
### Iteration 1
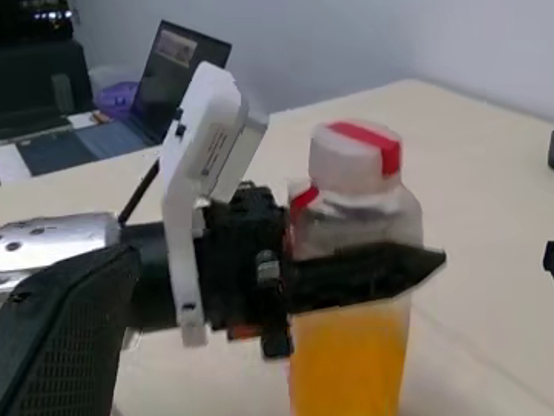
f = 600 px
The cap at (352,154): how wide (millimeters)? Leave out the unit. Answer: 38

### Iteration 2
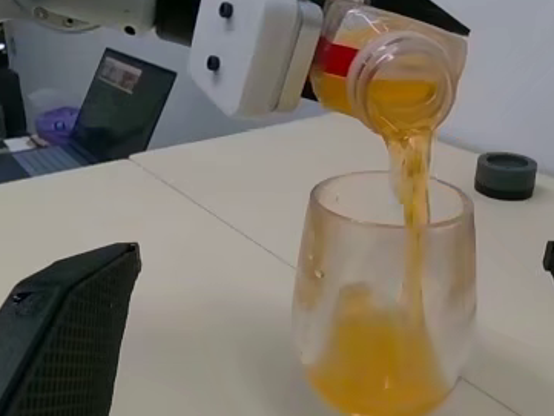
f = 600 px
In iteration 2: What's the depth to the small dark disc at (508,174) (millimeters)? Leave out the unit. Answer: 648
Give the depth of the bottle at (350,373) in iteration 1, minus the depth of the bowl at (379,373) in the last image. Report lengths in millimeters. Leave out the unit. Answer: 78
